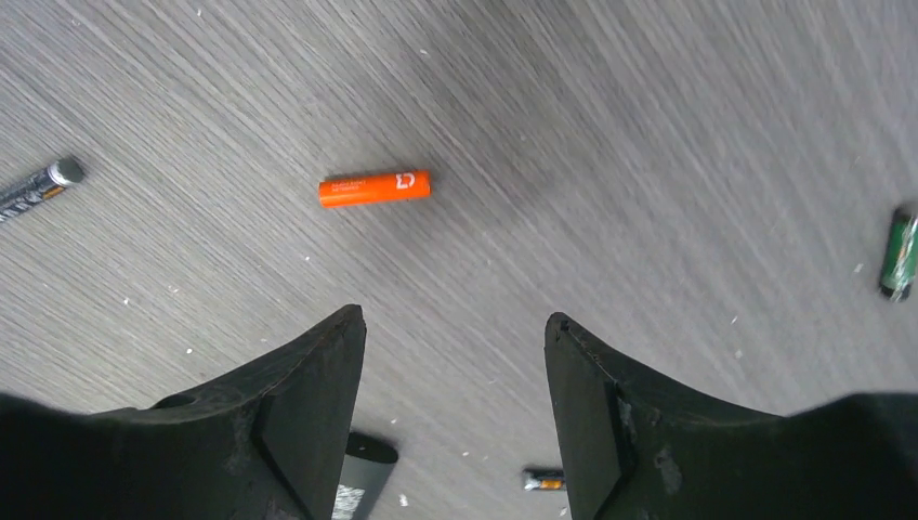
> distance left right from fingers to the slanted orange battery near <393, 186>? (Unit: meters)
0.023 m to the left
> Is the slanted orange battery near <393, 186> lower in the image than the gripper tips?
no
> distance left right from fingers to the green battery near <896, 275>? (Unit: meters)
0.197 m to the right
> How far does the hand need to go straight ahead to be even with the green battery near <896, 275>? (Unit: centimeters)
4.5 cm
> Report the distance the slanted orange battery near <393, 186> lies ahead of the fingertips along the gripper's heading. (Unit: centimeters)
5.4 cm
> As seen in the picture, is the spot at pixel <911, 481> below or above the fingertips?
below
